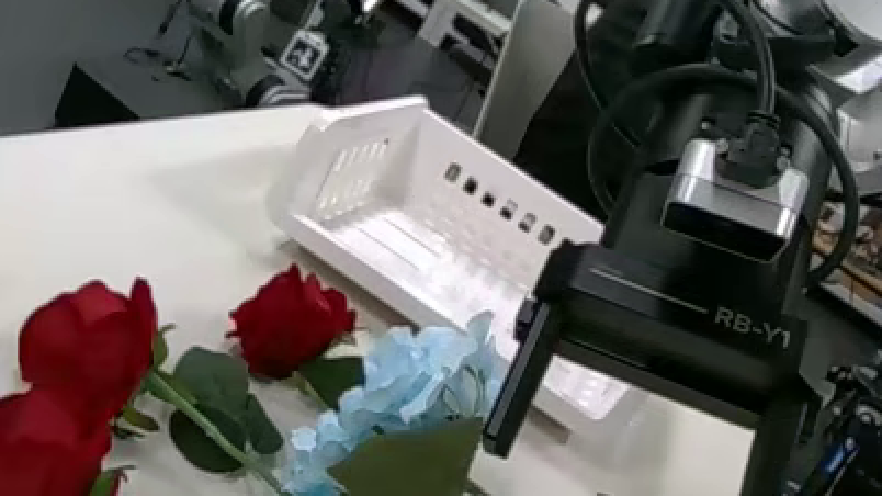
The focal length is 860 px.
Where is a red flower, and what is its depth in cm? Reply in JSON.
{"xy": [44, 461], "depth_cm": 34.8}
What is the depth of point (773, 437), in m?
0.336
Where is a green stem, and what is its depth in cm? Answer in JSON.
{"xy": [159, 385], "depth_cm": 47.5}
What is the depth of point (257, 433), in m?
0.513
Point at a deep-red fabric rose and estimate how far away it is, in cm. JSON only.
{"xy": [290, 321], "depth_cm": 57.2}
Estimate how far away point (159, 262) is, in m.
0.638
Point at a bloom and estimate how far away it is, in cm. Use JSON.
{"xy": [404, 378], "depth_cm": 45.9}
